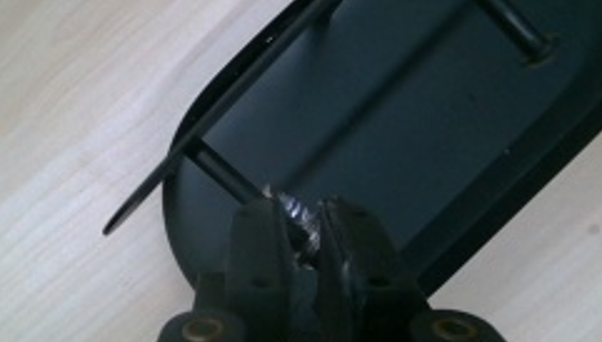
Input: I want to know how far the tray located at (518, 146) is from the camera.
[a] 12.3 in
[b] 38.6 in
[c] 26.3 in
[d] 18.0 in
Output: a
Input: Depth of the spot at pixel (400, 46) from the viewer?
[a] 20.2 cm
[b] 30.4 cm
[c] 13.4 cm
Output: b
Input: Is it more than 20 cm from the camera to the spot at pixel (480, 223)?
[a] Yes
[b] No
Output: a
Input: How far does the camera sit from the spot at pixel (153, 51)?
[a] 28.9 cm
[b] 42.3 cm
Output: a
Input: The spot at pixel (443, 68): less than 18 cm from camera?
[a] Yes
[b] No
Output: b
